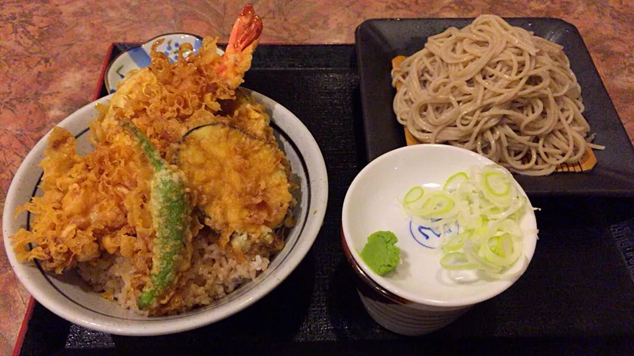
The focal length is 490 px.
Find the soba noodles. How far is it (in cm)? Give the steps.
Location: (495, 96)
Edge pixels: (394, 68), (588, 128)
Apparent size = sqrt((588 - 394)^2 + (128 - 68)^2) = 203 px
Real size: about 13.9 cm
Depth = focal length * real size / apparent size = 490 * 13.9 / 203 = 33.6 cm
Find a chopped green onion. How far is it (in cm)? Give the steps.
Location: (475, 219)
Edge pixels: (417, 186), (521, 249)
Apparent size = sqrt((521 - 417)^2 + (249 - 186)^2) = 122 px
Real size: about 5.5 cm
Depth = focal length * real size / apparent size = 490 * 5.5 / 122 = 22.1 cm
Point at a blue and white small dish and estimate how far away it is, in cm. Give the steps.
Location: (144, 59)
Edge pixels: (104, 76), (197, 35)
Apparent size = sqrt((197 - 104)^2 + (76 - 35)^2) = 102 px
Real size: about 7.4 cm
Depth = focal length * real size / apparent size = 490 * 7.4 / 102 = 35.5 cm
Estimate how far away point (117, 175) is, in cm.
22.2
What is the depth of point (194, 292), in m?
0.216
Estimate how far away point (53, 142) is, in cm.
23.3
